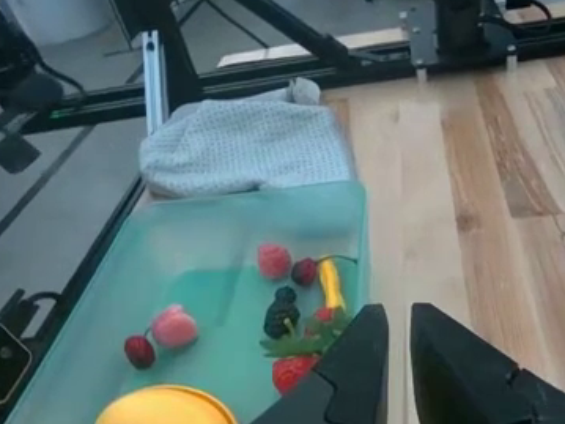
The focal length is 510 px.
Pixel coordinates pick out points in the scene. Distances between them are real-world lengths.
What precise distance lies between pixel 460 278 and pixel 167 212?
0.761 ft

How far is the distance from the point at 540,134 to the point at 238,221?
0.303 m

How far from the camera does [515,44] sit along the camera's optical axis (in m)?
0.586

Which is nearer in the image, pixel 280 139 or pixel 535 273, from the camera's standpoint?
pixel 535 273

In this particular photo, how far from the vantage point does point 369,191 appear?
1.551ft

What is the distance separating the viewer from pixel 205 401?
0.316m

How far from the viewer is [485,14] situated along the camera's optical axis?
60.7 cm

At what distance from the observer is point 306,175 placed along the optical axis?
19.82 inches

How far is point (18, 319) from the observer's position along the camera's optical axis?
40.5 cm

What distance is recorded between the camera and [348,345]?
0.265 ft

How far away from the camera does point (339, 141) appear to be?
0.528 metres

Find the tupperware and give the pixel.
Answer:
[222, 289]

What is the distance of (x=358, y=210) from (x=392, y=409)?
148 millimetres

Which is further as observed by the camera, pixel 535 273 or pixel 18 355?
pixel 18 355

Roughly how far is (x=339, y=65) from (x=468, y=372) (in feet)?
2.038

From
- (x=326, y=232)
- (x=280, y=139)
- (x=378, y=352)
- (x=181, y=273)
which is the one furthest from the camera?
(x=280, y=139)

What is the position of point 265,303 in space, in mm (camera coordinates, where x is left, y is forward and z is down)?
(12, 393, 70)

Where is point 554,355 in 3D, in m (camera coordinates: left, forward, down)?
(-0.167, 0.291, 0.088)
